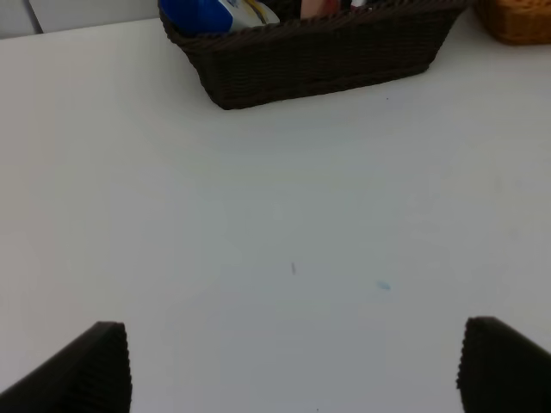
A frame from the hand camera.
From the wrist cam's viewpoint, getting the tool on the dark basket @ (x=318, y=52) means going up.
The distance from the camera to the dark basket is 486 millimetres.
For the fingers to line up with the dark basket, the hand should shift 35 millimetres to the right.
